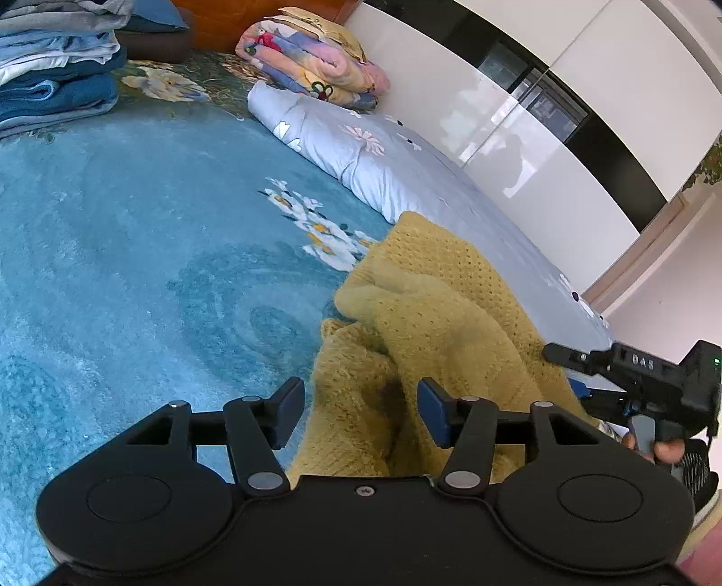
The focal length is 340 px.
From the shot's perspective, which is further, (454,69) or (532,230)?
(532,230)

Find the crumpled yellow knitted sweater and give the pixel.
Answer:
[433, 316]

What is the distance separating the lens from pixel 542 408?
0.284 ft

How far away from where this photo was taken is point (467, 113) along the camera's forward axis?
1524 mm

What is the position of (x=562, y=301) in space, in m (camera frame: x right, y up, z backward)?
(0.559, -0.001, -0.851)

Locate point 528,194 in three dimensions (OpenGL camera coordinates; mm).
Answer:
(873, 577, -1613)

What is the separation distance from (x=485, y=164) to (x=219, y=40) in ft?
4.601

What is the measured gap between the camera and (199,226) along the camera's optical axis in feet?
0.929

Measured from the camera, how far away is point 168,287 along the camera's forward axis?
0.216 meters

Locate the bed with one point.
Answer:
(136, 253)

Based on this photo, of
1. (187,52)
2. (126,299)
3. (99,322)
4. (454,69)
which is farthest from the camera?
(454,69)

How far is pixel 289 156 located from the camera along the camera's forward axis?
53.1 centimetres

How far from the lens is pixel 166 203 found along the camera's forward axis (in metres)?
0.273

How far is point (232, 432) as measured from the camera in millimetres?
76

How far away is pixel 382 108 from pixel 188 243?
169.5 centimetres

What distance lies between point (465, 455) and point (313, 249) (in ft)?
1.091

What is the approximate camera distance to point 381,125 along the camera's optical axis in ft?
3.711

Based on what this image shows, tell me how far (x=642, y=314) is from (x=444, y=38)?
2.828m

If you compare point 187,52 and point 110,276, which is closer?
point 110,276
